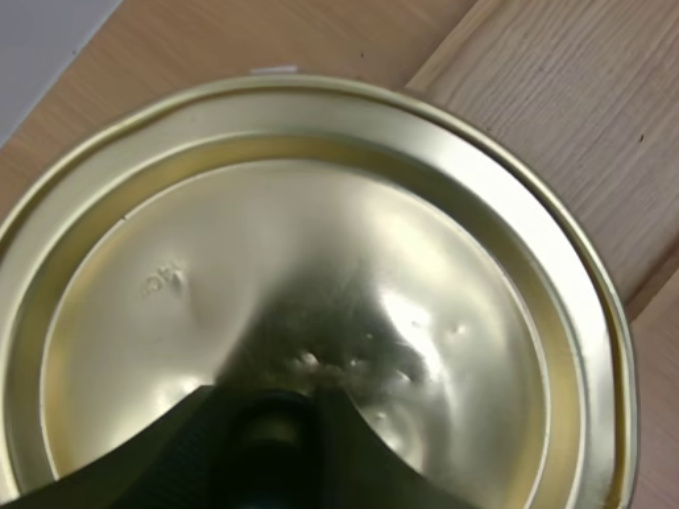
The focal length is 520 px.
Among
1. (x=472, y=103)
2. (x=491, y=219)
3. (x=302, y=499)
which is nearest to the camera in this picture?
(x=302, y=499)

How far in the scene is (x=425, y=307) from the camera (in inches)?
5.24

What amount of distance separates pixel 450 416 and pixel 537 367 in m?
0.03

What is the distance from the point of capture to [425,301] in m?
0.13

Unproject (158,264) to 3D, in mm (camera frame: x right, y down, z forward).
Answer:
(-46, 3, 131)

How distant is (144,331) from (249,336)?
2.8cm

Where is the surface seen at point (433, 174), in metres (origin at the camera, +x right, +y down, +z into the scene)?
(0.023, -0.020, 0.128)

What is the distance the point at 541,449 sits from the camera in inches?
5.33

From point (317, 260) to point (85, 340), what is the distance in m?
0.06

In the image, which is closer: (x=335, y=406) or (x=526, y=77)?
(x=335, y=406)

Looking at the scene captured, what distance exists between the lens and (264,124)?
0.12 m

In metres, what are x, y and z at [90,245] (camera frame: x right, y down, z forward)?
(-0.064, -0.002, 0.129)

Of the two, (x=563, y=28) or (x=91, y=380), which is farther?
(x=563, y=28)

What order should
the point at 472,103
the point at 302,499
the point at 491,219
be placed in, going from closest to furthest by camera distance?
1. the point at 302,499
2. the point at 491,219
3. the point at 472,103

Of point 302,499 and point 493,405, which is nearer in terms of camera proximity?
point 302,499

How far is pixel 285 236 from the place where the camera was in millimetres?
132

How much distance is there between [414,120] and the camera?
124 millimetres

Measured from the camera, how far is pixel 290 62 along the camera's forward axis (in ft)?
0.89

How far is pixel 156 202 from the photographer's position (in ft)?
0.43

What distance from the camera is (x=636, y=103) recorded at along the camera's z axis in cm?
26.1

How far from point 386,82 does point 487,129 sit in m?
0.06

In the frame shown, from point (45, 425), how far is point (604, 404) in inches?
5.77
